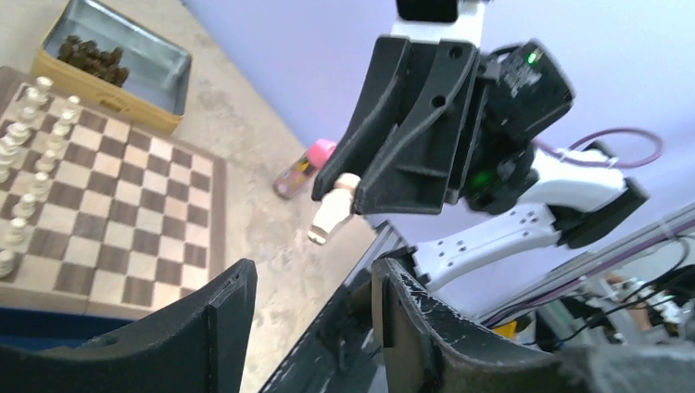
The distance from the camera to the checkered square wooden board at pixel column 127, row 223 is 44 cm.
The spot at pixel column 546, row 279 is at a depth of 79 cm.
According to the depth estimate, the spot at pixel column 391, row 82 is 23 cm from the camera.
